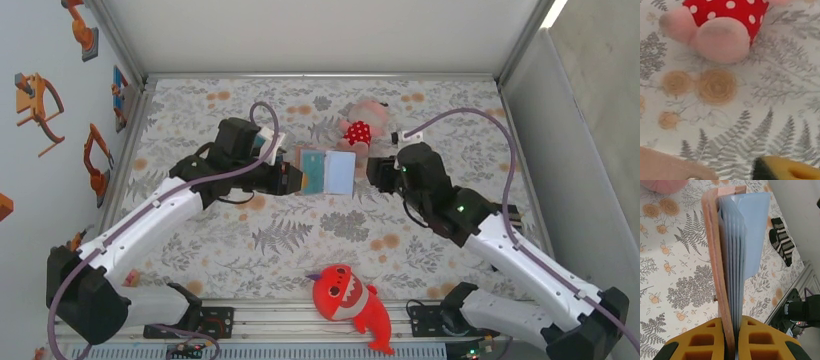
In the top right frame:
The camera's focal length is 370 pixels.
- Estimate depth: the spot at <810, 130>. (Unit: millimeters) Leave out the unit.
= 345
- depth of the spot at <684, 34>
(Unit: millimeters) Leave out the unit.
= 340
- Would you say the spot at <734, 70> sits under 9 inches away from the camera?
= nope
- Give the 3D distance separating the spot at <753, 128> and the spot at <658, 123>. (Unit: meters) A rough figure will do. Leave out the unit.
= 0.09
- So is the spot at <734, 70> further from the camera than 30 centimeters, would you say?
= yep
